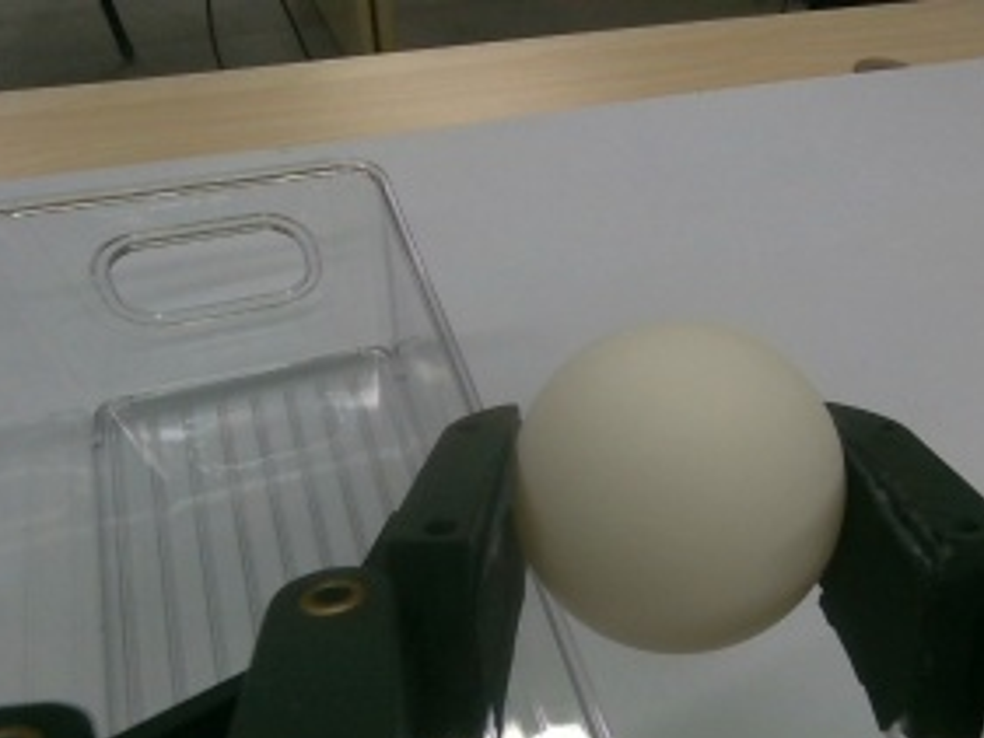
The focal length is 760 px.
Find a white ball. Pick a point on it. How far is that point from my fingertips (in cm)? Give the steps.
Where the fingertips would meet: at (660, 470), depth ≈ 11.4 cm
White ball: at (681, 449), depth ≈ 7.1 cm
Ahead = object depth − fingertip depth = 7.1 − 11.4 = -4.3 cm
Right of the fingertips ≈ -0.2 cm
Down from the fingertips ≈ -0.5 cm
Straight-line distance = √(ahead² + right² + down²) = √((-4.3)² + (-0.2)² + (-0.5)²) = 4.3 cm
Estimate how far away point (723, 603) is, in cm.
7.3
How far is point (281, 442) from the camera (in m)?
0.235
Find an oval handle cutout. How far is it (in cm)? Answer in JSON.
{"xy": [232, 267], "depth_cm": 22.1}
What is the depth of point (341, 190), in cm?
20.8
